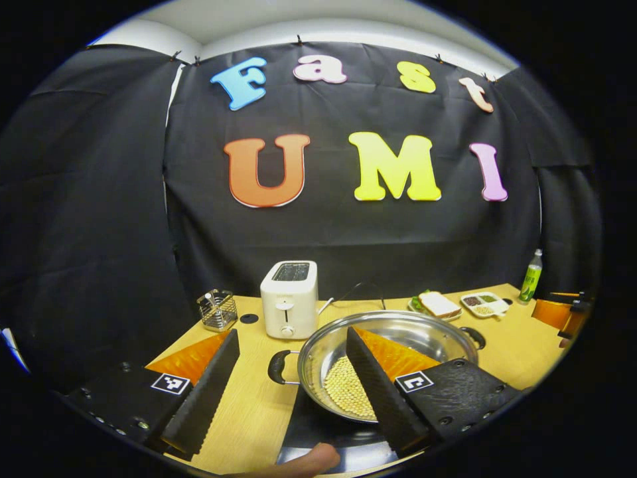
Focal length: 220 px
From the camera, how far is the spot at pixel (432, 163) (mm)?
The depth is 695 mm.
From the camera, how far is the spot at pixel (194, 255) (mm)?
The depth is 707 mm.
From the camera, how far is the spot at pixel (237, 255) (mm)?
The depth is 721 mm.
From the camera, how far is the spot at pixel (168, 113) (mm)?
The depth is 623 mm.
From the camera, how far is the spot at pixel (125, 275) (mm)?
The depth is 472 mm.
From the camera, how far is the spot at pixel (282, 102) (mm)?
The depth is 659 mm.
